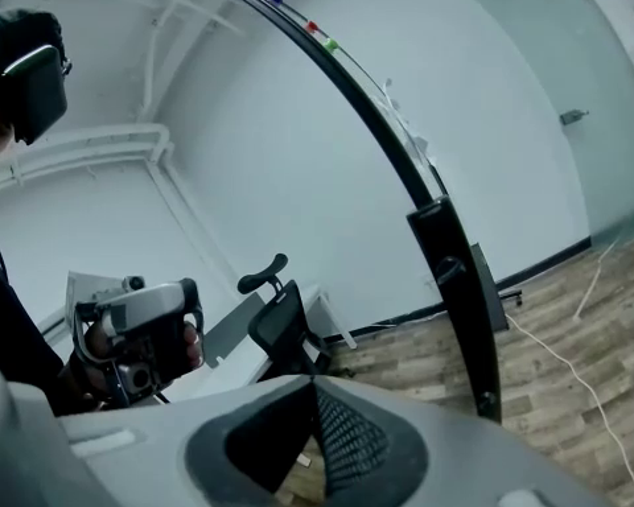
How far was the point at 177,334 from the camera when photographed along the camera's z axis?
0.499 ft

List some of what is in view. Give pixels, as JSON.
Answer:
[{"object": "black office chair", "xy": [279, 318]}, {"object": "white cable", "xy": [569, 370]}]

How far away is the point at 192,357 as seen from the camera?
15.7cm

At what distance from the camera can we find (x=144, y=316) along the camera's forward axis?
0.388 feet

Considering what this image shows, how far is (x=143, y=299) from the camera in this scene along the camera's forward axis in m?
0.119

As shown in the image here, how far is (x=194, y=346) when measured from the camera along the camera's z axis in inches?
6.26

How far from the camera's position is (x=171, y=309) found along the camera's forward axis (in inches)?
4.97

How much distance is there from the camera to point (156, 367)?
13.9 centimetres

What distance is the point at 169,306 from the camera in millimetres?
126
